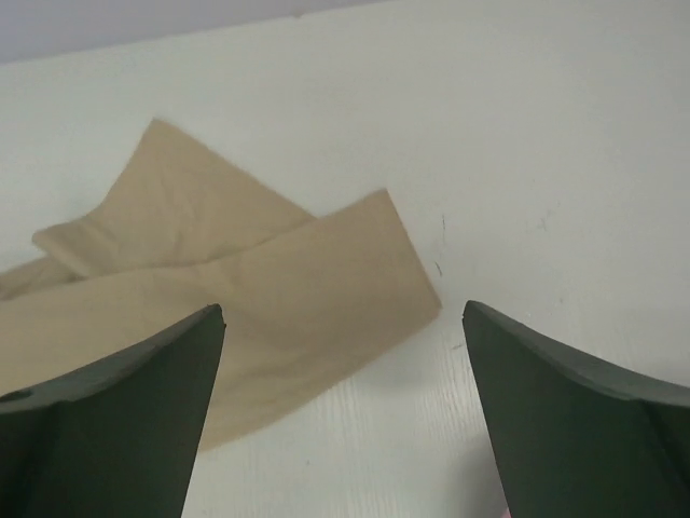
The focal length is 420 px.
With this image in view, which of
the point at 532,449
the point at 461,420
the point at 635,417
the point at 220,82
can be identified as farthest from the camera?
the point at 220,82

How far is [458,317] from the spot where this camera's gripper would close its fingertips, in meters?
0.24

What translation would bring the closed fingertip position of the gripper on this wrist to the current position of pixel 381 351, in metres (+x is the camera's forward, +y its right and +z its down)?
(0.213, 0.031, 0.057)

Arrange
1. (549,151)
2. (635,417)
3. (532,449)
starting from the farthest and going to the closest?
(549,151), (532,449), (635,417)

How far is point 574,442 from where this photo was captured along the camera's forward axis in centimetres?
7.9

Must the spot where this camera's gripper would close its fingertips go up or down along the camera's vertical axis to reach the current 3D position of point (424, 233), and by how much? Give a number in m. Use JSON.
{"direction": "up", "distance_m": 0.046}

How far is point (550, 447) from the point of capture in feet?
0.29

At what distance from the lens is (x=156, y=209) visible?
411 mm

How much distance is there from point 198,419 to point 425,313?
10.46 inches

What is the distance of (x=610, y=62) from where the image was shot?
397 millimetres

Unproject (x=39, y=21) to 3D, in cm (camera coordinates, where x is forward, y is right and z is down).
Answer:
(43.3, -31.8, -25.2)

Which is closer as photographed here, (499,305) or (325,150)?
(499,305)

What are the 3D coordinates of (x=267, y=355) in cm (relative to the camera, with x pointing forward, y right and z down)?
(37.1, -6.9, 8.0)

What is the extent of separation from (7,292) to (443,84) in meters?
0.48

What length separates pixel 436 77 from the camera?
41.1 centimetres

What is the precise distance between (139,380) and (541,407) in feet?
0.29

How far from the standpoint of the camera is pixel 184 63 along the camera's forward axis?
0.45m

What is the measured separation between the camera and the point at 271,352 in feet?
1.22

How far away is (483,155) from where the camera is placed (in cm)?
38.9

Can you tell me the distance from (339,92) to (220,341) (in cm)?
33.9

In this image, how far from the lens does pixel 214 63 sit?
44.2cm

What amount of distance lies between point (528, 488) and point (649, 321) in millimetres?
322

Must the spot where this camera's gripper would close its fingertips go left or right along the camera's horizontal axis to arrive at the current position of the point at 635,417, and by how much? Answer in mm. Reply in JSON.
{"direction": "right", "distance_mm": 44}

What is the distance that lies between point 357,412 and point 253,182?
0.763ft

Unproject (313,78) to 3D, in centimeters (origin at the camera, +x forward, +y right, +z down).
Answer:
(42.5, -3.4, -18.9)

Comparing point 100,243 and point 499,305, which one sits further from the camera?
point 100,243

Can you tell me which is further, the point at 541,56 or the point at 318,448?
the point at 541,56
